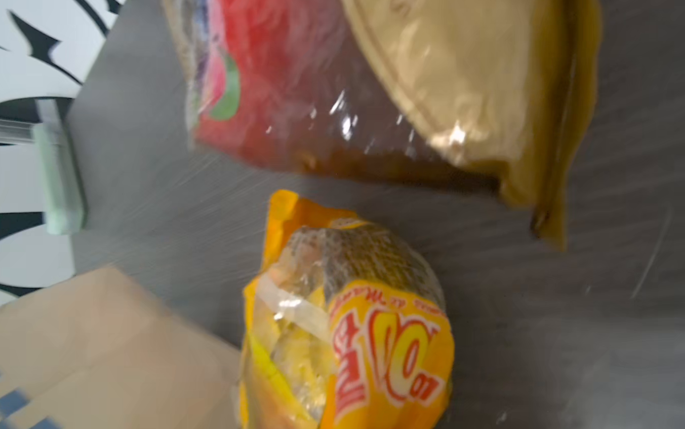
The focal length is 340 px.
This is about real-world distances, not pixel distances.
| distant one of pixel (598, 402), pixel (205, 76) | Pixel (205, 76) |
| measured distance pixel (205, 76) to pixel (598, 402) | 19.9 cm |
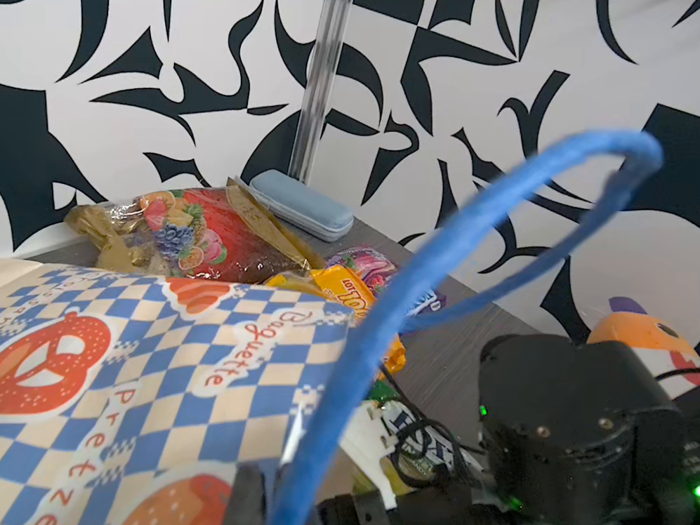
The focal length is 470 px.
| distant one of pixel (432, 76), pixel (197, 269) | Pixel (432, 76) |
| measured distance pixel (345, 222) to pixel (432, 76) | 25.1 cm |
